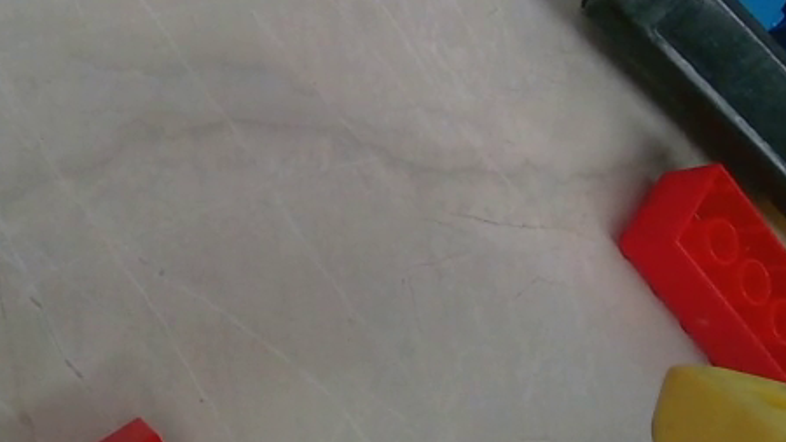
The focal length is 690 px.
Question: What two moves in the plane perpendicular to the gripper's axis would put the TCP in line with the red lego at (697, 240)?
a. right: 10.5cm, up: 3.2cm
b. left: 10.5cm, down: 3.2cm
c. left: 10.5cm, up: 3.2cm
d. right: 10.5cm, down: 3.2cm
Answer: d

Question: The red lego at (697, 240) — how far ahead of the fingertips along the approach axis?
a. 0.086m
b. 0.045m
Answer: a

